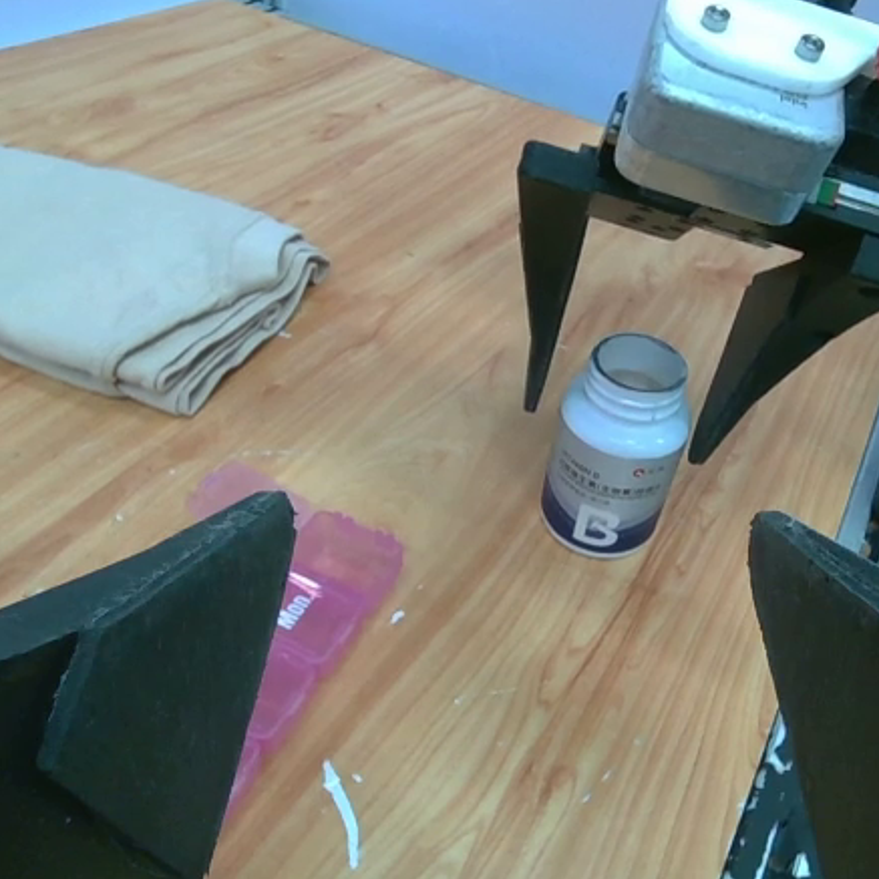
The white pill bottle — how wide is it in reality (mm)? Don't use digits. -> Forty-five millimetres.
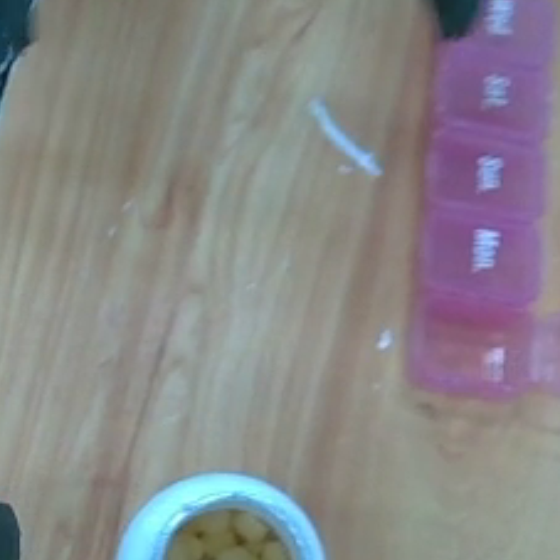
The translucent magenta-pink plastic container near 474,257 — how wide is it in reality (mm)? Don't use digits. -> Twenty-seven millimetres.
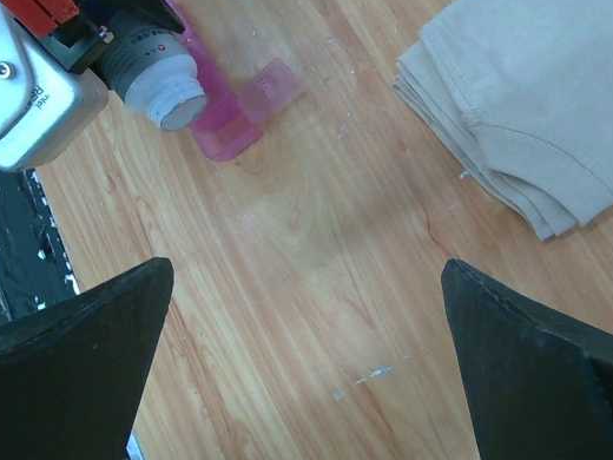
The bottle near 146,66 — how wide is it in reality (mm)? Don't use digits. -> Forty-seven millimetres.
